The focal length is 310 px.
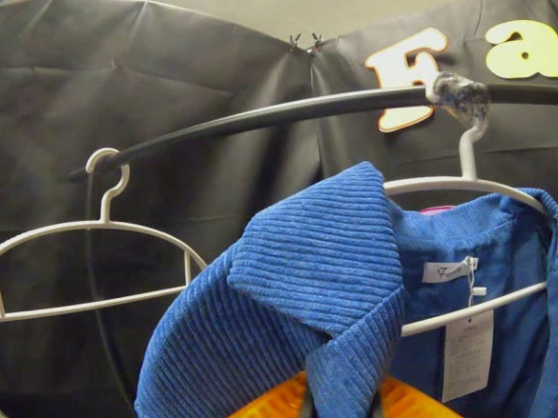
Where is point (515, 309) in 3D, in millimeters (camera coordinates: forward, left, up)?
(181, -190, -93)

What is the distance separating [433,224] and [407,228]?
1.22 inches

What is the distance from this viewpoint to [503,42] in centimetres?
51.5

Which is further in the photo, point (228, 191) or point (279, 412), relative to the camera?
point (228, 191)

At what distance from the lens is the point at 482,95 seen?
16.7 centimetres

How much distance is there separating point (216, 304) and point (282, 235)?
40mm

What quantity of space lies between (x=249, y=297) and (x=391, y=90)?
0.597ft

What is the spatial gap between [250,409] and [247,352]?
0.092 feet

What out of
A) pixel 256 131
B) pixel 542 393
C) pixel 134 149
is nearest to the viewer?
pixel 542 393

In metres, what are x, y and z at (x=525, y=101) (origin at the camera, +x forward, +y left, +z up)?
(0.159, -0.175, 0.099)

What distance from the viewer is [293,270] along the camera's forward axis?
105mm

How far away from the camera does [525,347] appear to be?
169 millimetres

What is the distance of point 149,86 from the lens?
63.1 cm

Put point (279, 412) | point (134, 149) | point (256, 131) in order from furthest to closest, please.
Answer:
point (256, 131) > point (134, 149) > point (279, 412)

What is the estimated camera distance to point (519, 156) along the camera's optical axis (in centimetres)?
49.8

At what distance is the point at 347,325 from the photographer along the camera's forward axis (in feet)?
0.305

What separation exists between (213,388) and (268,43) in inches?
44.11

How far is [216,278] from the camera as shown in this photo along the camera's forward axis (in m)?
0.112

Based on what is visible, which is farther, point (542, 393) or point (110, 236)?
point (110, 236)

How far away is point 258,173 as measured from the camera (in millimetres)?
818

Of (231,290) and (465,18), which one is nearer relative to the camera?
(231,290)

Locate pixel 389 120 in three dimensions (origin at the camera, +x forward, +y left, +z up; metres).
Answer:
(0.773, -0.294, 0.286)

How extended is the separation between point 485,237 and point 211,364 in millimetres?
208
